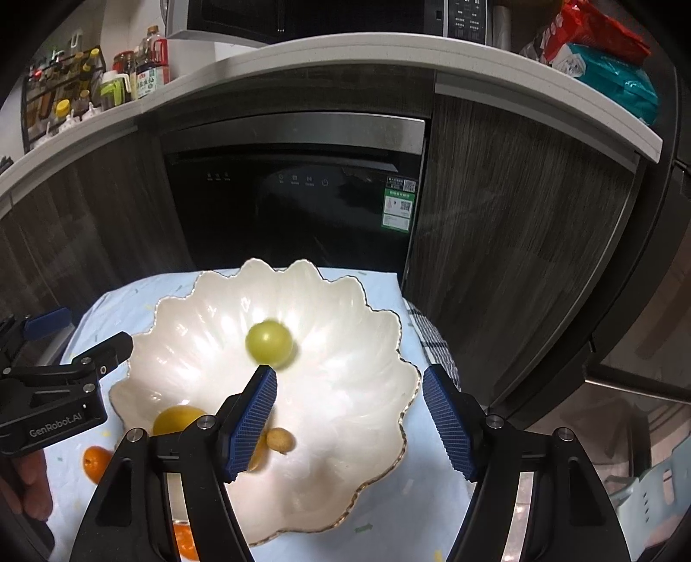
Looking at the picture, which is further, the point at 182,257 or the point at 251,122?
the point at 182,257

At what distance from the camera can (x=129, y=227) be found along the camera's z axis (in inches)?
18.55

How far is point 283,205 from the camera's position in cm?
44.7

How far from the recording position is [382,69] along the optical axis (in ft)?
0.803

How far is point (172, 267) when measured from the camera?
25.56 inches

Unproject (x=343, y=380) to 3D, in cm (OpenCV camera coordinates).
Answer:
(-0.6, 8.1, 25.5)

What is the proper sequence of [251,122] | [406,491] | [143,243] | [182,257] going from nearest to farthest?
[406,491], [251,122], [143,243], [182,257]

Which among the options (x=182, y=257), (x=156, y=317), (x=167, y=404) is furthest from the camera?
(x=182, y=257)

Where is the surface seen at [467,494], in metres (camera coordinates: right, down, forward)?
(0.103, 0.171, 0.168)

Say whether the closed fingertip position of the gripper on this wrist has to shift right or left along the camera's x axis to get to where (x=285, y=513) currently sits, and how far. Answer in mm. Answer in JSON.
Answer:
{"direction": "left", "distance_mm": 48}

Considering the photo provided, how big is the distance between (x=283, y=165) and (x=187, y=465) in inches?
17.11

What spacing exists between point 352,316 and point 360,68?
31.6 cm

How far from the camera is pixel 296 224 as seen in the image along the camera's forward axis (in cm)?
46.5

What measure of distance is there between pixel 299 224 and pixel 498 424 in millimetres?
454

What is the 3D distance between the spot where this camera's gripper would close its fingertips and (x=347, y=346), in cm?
13.9

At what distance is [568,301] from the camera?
13.55 inches

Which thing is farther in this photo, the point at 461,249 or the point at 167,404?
the point at 461,249

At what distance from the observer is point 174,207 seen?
1.831 ft

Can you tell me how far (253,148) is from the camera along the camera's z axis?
38.6cm

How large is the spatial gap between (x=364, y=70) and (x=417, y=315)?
13.19 inches

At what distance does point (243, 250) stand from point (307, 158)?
0.929 feet

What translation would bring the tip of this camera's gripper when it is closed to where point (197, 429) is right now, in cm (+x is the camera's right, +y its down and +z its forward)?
(-4.9, 0.5, -6.3)

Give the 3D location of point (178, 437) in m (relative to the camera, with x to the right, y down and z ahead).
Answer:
(-0.057, 0.046, 0.066)

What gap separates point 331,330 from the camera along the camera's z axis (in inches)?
11.03

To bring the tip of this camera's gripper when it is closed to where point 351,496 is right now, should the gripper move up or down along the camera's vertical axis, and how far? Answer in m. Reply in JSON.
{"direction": "down", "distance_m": 0.091}

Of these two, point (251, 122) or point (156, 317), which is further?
point (251, 122)

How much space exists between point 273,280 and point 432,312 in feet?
1.010
